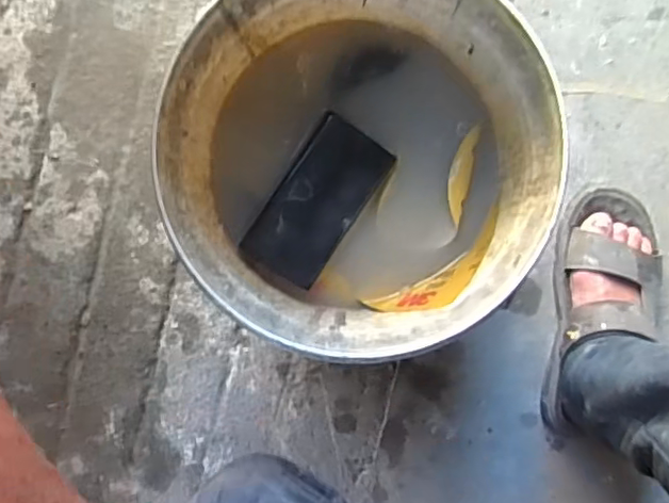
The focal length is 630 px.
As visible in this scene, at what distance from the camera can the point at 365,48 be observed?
0.504 meters

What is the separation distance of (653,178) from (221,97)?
0.447 m

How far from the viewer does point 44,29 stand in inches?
25.27

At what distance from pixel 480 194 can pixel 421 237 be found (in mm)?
60

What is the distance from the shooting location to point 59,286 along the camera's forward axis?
0.652 meters

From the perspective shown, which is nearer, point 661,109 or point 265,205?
point 265,205

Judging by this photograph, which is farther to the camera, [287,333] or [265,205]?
[265,205]

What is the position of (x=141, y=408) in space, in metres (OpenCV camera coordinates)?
(-0.204, 0.166, 0.664)

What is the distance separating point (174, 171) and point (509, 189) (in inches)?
9.97

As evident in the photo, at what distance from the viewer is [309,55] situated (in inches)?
20.12

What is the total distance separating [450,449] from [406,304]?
0.243 m

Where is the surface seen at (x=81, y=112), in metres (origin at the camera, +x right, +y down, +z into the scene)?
(-0.260, -0.143, 0.646)

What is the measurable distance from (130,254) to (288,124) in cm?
24.5

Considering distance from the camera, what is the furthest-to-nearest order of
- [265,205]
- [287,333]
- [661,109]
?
[661,109] → [265,205] → [287,333]

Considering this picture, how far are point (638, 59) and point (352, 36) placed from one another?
323mm

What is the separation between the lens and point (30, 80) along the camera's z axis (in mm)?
647

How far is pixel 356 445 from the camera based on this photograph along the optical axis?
2.187 ft

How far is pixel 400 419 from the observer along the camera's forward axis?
66.2 cm

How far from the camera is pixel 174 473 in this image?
66.8cm

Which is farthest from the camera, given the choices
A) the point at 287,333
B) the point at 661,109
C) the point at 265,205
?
the point at 661,109

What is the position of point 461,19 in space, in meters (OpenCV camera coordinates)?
(0.089, -0.161, 0.438)

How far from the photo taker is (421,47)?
0.509 m

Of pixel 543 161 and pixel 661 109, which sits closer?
pixel 543 161
